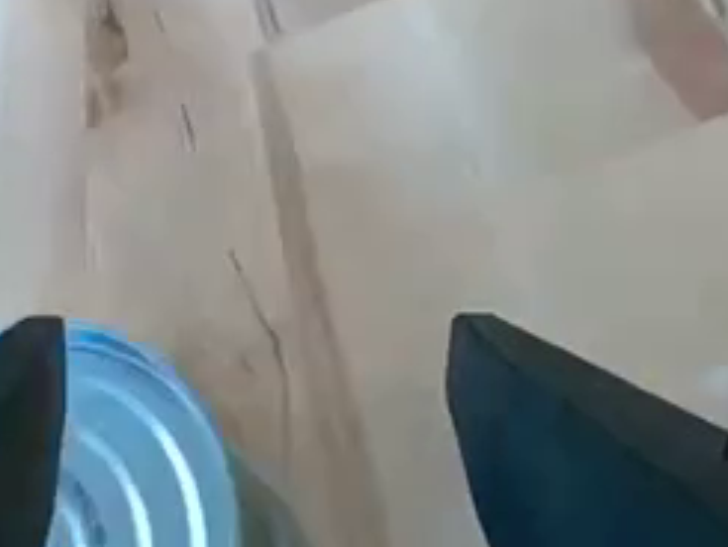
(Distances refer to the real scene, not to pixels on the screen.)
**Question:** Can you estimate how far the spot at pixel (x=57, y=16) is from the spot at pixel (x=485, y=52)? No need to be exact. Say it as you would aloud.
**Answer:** One hundred twenty-seven millimetres

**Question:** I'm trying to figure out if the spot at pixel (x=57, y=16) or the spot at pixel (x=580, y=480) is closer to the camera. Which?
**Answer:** The spot at pixel (x=580, y=480)

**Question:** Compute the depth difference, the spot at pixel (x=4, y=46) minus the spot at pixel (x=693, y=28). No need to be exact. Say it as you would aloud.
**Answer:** Seventy-one millimetres

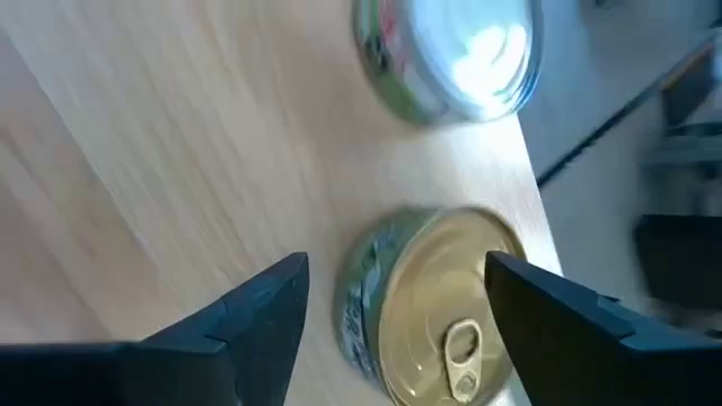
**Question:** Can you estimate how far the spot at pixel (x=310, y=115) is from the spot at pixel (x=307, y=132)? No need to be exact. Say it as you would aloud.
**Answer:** Fifteen millimetres

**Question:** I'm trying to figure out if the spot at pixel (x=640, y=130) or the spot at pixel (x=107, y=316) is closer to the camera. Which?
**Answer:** The spot at pixel (x=107, y=316)

